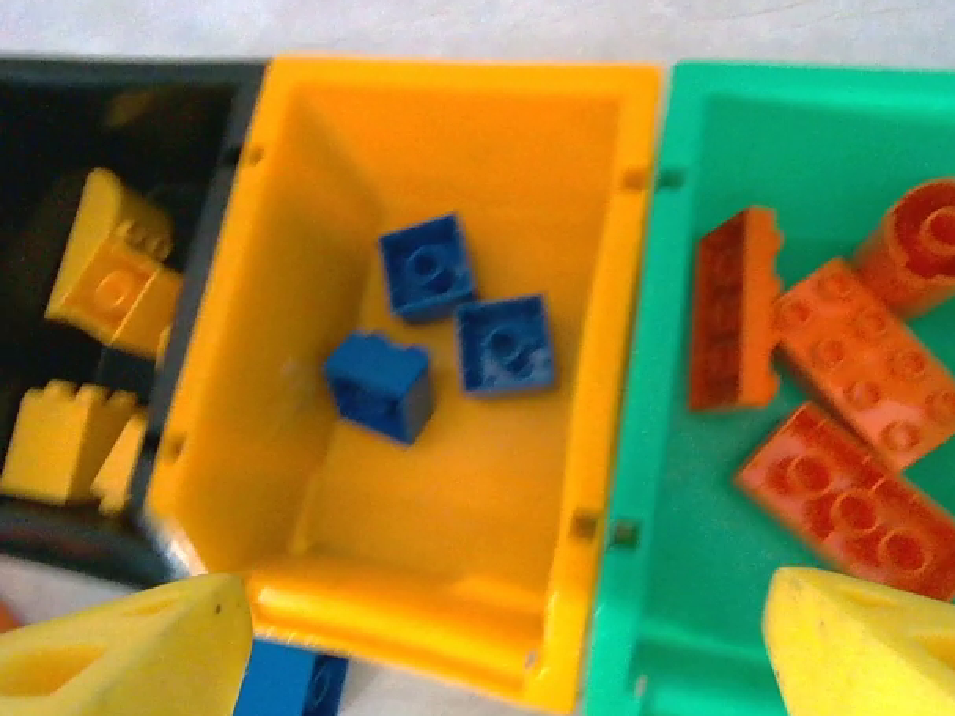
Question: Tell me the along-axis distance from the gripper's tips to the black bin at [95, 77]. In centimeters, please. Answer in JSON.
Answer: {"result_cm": 16.5}

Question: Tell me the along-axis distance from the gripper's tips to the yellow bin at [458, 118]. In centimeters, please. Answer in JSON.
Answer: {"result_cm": 13.7}

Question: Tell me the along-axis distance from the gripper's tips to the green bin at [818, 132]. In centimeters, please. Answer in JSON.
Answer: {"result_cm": 10.7}

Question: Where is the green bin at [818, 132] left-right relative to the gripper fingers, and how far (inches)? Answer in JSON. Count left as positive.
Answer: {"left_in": -3.3}

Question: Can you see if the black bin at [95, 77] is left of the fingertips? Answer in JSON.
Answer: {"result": true}

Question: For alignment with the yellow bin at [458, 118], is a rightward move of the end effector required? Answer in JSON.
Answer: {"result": false}

